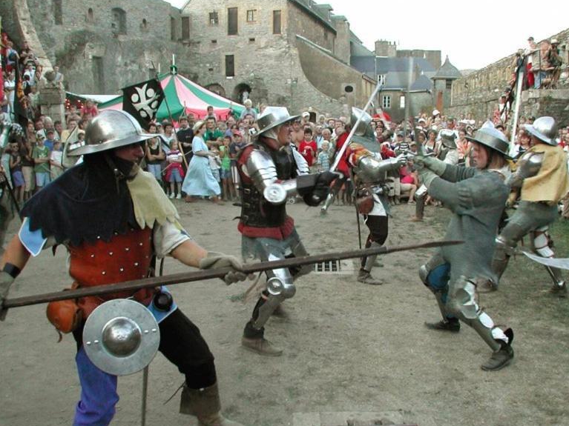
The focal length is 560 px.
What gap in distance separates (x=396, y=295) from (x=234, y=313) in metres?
1.78

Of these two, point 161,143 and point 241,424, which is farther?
point 161,143

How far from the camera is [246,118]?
14576 mm

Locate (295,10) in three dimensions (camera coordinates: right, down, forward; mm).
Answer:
(772, -14079, 38954)

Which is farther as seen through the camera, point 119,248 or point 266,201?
point 266,201

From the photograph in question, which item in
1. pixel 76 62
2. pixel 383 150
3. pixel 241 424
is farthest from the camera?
pixel 76 62

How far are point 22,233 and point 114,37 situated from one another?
33250mm

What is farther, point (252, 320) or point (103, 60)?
point (103, 60)

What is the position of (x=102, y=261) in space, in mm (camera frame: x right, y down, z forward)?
(-890, 235, 2762)

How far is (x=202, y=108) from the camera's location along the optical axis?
1756 cm

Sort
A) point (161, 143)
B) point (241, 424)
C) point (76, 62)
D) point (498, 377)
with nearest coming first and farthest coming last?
point (241, 424), point (498, 377), point (161, 143), point (76, 62)

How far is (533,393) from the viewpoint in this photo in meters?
3.79

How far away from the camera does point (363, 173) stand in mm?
5326

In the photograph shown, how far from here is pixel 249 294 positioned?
5.79m

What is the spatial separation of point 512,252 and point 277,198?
266 centimetres

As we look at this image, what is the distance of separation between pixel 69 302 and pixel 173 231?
2.10 feet

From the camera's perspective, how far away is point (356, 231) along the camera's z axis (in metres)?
9.32

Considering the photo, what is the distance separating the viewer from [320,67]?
3917 cm

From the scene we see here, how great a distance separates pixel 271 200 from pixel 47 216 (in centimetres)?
179

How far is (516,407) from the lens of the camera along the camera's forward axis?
361 centimetres

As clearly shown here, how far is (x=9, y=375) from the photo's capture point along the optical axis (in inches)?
160

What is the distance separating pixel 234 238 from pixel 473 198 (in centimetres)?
529

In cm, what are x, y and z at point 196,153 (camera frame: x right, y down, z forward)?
(-194, -132, 1251)
